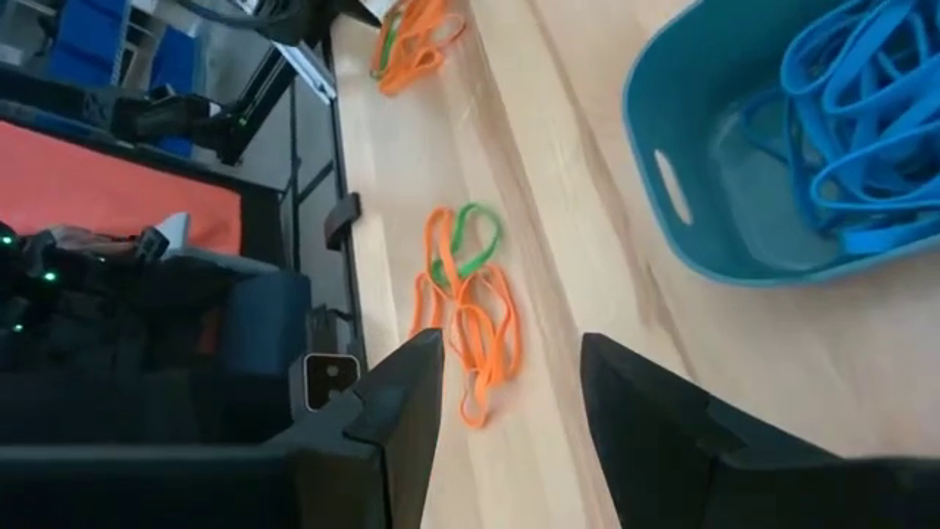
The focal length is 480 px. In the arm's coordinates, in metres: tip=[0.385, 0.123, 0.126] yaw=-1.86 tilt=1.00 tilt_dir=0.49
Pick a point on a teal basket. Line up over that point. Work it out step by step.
Teal basket: at (739, 234)
Going straight down, the gripper lands at: (730, 373)
Error right in the image ~ 0.013 m
Error up in the image ~ 0.055 m
Image right, in the arm's axes = (cos(yaw), sin(yaw)) = (cos(-1.86), sin(-1.86)) = (-0.285, -0.958)
Image up, in the arm's axes = (-sin(yaw), cos(yaw)) = (0.958, -0.285)
Move = error right * image right + error up * image up = 0.013 * (-0.285, -0.958) + 0.055 * (0.958, -0.285) = (0.049, -0.028) m
New position = tip + move = (0.385, 0.123) + (0.049, -0.028) = (0.434, 0.095) m
Length of the move = sqrt(0.049**2 + (-0.028)**2) = 0.056 m
Lined up before moving (within 0.02 m)? 0.056 >= 0.02, so no
